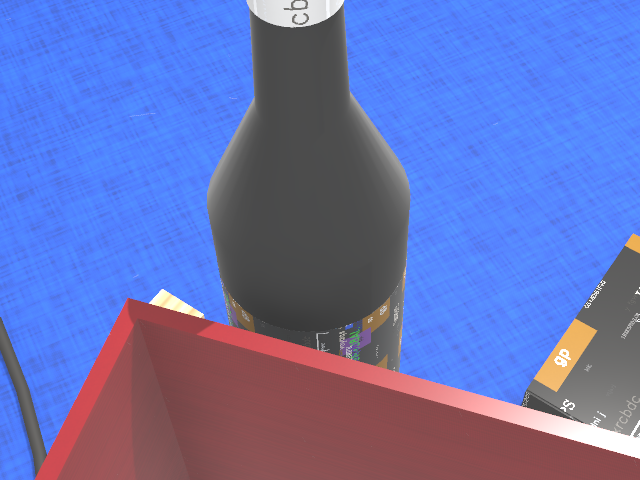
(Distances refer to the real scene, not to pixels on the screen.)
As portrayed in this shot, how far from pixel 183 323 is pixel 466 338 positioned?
0.750 feet

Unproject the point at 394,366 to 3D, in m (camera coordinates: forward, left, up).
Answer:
(0.470, -0.033, -0.056)

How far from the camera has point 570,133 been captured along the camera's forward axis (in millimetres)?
654

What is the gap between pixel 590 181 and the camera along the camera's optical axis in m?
0.63

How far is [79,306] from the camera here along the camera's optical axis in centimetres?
59.1

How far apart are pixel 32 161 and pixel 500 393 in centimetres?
31.6

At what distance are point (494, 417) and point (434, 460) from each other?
5.1 cm

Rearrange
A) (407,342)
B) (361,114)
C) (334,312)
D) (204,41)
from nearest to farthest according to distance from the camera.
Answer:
1. (361,114)
2. (334,312)
3. (407,342)
4. (204,41)

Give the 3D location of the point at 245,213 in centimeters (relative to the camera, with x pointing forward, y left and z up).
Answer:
(36.9, 2.6, 0.9)

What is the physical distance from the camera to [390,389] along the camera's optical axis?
36.6cm

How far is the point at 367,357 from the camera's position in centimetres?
43.3

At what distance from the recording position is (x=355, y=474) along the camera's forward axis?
0.44 meters

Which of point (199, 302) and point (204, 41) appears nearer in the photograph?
point (199, 302)

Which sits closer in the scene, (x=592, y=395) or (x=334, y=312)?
(x=334, y=312)

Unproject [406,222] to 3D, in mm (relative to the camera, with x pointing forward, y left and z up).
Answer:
(391, -32, 6)

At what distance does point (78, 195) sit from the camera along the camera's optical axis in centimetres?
63.7

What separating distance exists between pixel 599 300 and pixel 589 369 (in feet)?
0.14

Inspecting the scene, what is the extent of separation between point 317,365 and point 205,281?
23.6cm

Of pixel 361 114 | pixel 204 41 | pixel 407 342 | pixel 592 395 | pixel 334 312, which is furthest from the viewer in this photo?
pixel 204 41

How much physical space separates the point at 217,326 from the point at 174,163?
0.926 feet

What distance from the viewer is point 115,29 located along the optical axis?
2.359 ft

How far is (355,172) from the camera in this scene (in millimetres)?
359

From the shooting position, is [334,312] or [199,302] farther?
[199,302]
